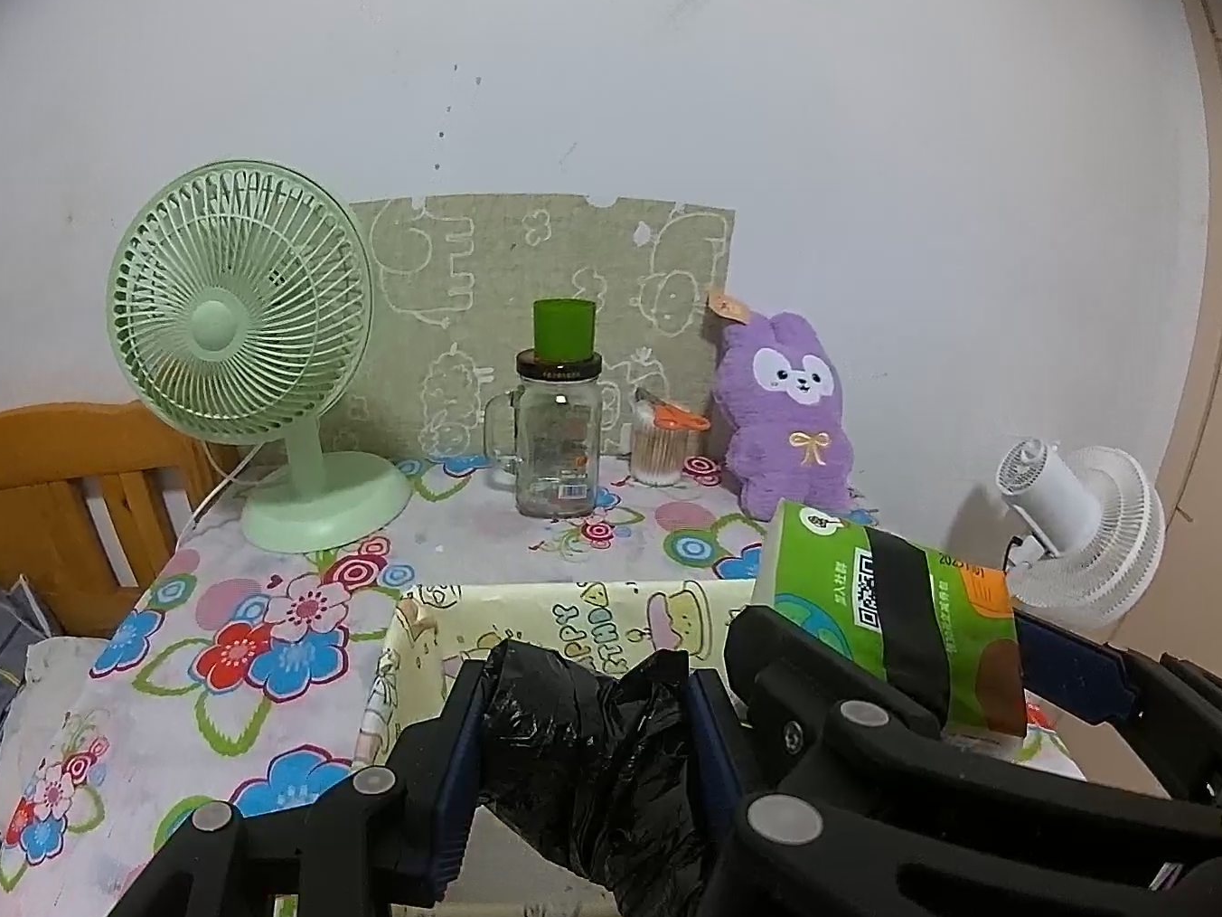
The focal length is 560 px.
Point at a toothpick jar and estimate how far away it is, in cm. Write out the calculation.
Position in the image: (658, 444)
Edges: (631, 432), (691, 457)
Size in the image = sqrt((691 - 631)^2 + (457 - 432)^2) = 65 px
Physical size ≈ 6.7 cm
Depth = focal length * physical size / size in the image = 560 * 6.7 / 65 = 57.7 cm
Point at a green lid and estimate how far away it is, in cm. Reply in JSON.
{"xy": [564, 331], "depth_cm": 42.5}
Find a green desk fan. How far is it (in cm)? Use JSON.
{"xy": [247, 346], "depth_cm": 30.5}
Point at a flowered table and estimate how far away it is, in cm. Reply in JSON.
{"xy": [264, 626], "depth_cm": 35.7}
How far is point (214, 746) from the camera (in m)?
0.263
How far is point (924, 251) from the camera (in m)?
0.522
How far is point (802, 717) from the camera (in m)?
0.075
